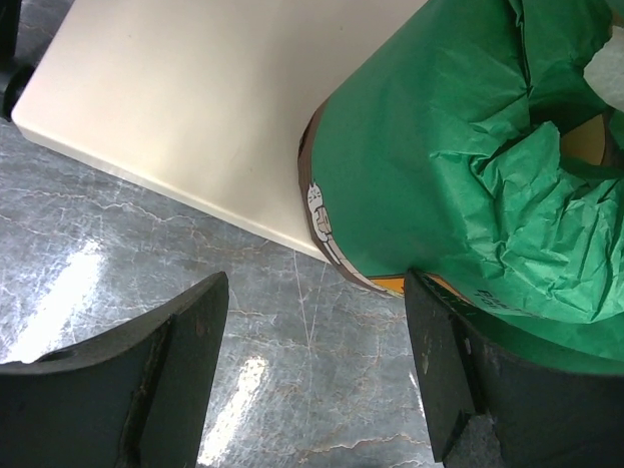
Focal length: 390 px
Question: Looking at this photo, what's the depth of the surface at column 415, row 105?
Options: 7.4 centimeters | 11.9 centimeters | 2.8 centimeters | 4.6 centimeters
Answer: 11.9 centimeters

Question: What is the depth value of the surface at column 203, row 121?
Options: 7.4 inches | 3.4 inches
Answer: 7.4 inches

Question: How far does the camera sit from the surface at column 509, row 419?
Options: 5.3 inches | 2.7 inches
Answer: 2.7 inches

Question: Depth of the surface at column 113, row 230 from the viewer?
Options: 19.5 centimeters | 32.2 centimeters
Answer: 19.5 centimeters

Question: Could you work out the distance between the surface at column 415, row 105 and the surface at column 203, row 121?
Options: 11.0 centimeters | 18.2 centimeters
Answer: 11.0 centimeters

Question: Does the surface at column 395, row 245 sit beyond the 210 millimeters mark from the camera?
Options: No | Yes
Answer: No

